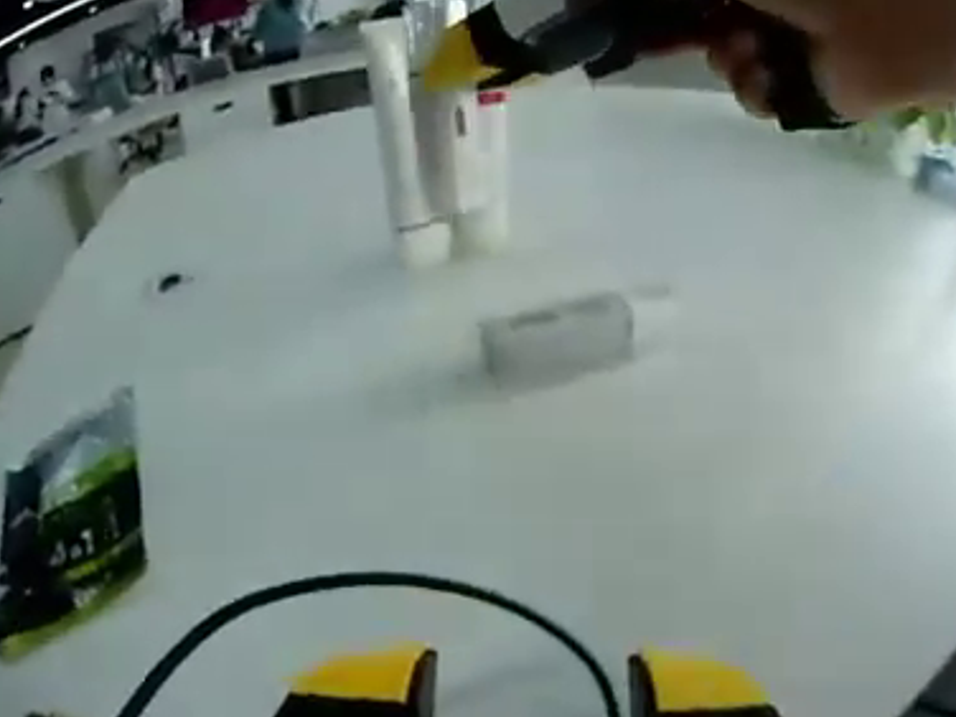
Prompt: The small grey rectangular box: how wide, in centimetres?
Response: 4.1 cm

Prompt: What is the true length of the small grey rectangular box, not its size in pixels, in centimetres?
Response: 8.5 cm

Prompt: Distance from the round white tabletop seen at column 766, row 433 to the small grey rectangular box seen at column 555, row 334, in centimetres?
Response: 12.3 cm

